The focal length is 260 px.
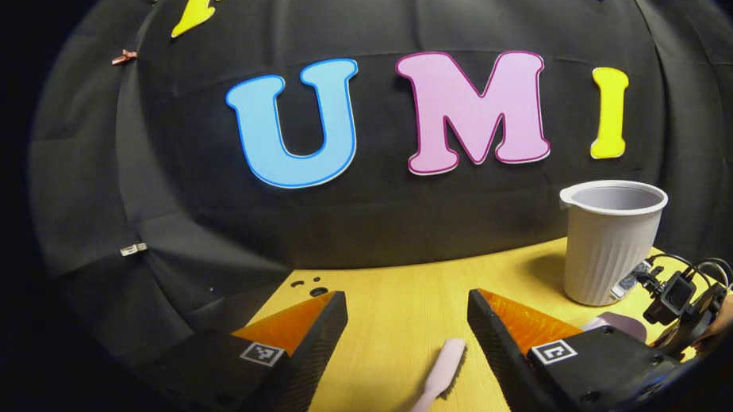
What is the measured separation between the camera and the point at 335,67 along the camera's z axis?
0.45m

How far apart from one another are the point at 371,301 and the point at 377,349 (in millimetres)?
164

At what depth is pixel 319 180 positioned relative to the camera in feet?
1.78

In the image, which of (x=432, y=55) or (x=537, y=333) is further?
(x=432, y=55)

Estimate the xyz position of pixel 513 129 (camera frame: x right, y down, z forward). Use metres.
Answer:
(0.314, -0.182, 0.453)

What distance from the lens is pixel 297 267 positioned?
0.68 meters

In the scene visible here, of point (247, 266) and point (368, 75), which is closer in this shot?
point (368, 75)

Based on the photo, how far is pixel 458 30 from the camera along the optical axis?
0.39 meters

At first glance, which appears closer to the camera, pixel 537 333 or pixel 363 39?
pixel 537 333

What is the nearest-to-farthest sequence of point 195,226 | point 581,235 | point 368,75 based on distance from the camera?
point 581,235
point 368,75
point 195,226

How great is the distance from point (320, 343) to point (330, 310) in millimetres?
26

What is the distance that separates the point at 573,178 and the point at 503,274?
0.34 metres

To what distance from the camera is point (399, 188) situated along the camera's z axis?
543 mm

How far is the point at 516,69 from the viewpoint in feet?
1.31

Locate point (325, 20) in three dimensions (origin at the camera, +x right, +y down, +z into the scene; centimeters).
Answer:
(-10.8, -45.0, 40.9)

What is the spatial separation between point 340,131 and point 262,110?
190 millimetres

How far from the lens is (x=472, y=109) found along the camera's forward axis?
45.1 centimetres

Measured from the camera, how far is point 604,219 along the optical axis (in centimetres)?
27.0

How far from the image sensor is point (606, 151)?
1.425 feet

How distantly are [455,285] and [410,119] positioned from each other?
0.45 meters

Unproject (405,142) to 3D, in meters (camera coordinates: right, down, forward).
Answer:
(0.079, -0.148, 0.498)

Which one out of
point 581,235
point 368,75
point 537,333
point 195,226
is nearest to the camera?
point 537,333

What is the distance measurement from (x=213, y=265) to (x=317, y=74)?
0.66 metres
